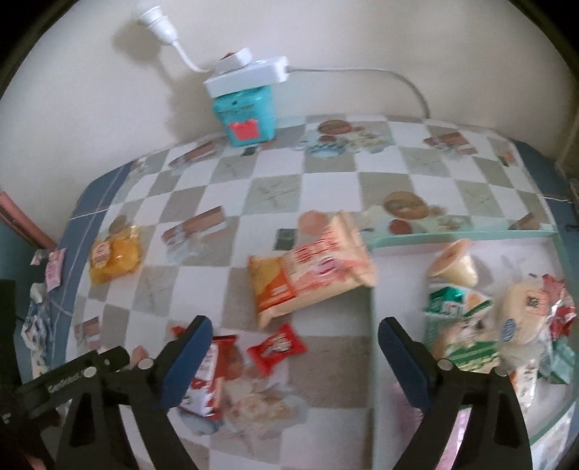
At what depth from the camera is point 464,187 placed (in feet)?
0.705

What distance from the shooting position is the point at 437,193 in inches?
8.53

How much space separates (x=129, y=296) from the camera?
22.3cm

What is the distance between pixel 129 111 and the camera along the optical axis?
28.6 cm

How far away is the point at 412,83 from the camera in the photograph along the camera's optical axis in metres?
0.245

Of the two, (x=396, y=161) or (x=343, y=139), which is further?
(x=343, y=139)

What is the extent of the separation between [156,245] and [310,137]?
26.4cm

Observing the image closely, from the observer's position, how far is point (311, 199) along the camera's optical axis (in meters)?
0.239

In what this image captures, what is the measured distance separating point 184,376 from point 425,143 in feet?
1.225

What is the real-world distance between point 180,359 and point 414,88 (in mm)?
441

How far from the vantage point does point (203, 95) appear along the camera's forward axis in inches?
11.35

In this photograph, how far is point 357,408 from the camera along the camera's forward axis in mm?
140

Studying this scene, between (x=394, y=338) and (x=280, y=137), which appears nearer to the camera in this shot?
(x=394, y=338)

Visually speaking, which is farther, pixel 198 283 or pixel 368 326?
pixel 198 283

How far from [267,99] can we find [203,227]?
0.199 meters

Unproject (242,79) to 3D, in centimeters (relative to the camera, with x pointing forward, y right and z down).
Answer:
(21.8, -6.7, -23.0)

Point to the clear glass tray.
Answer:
(466,234)

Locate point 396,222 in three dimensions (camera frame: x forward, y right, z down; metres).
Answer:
(0.209, 0.105, -0.033)
